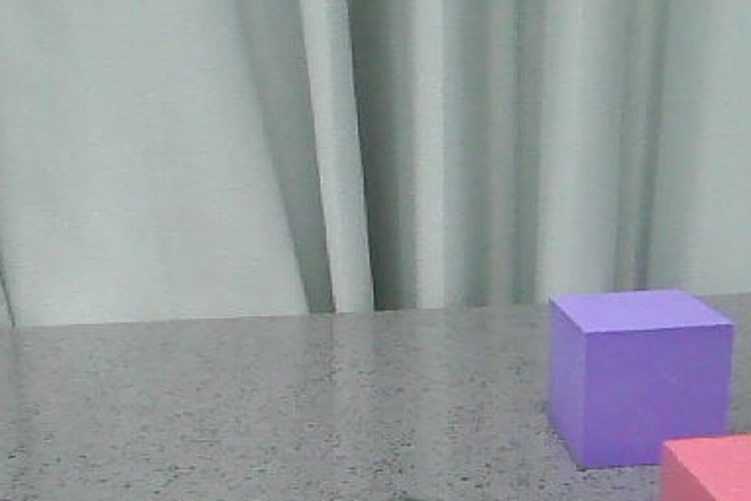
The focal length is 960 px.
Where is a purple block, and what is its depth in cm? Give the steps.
Location: (641, 360)
Edge pixels: (551, 379), (730, 379)
Size in pixels = 730 - 551 = 179 px
True size ≈ 7.7 cm
Depth = focal length · true size / size in pixels = 960 · 7.7 / 179 = 41.3 cm
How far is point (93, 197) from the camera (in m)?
0.634
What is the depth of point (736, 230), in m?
0.660
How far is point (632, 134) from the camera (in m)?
0.657
